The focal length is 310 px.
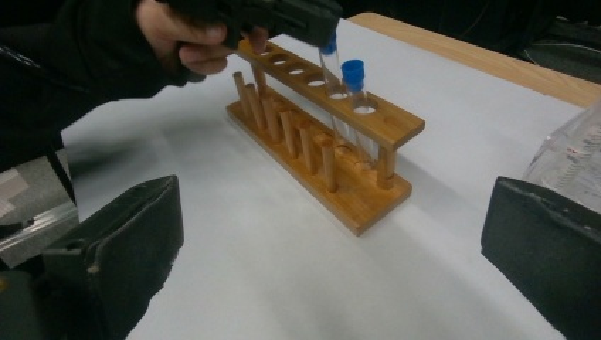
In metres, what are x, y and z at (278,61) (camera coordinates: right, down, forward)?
(-0.023, -0.115, 0.329)

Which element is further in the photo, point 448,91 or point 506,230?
point 448,91

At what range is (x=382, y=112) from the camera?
235mm

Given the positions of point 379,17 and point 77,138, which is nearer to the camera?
point 77,138

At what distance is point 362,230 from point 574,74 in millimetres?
1723

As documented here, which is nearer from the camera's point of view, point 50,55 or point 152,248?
point 152,248

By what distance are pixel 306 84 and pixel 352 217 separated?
12.4 cm

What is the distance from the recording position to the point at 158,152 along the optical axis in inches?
14.61

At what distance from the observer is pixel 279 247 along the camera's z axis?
262 mm

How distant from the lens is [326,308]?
22.3cm

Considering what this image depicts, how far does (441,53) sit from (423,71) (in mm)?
103

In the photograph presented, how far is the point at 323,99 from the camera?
10.12 inches

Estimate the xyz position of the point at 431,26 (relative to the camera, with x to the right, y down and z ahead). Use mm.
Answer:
(626, -682, 1456)

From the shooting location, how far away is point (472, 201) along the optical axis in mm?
270

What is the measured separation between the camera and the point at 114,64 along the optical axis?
272 millimetres

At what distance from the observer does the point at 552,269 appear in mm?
67

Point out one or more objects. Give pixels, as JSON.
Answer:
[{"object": "wooden rack", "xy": [340, 176]}]

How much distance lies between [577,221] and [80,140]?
49.5 cm
